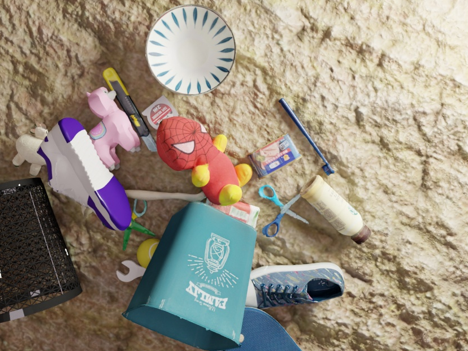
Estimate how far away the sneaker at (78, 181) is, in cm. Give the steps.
Edge pixels: (53, 126), (122, 231)
Physical size parallel to the image plane ≈ 24.4 cm
Size in the image = √((122 - 53)² + (231 - 126)²) = 126 px
Focal length ≈ 520 px
Distance = focal length × physical size / size in the image = 520 × 24.4 / 126 = 100.7 cm
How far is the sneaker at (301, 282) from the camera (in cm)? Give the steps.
Edge pixels: (248, 289), (344, 278)
Physical size parallel to the image plane ≈ 19.8 cm
Size in the image = √((344 - 248)² + (289 - 278)²) = 97 px
Distance = focal length × physical size / size in the image = 520 × 19.8 / 97 = 106.1 cm
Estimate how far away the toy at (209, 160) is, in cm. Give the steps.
Edge pixels: (159, 123), (242, 194)
Physical size parallel to the image plane ≈ 21.7 cm
Size in the image = √((242 - 159)² + (194 - 123)²) = 109 px
Distance = focal length × physical size / size in the image = 520 × 21.7 / 109 = 103.5 cm
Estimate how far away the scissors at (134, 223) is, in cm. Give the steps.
Edge pixels: (144, 200), (124, 250)
Physical size parallel to the image plane ≈ 11.6 cm
Size in the image = √((144 - 124)² + (250 - 200)²) = 54 px
Distance = focal length × physical size / size in the image = 520 × 11.6 / 54 = 111.7 cm
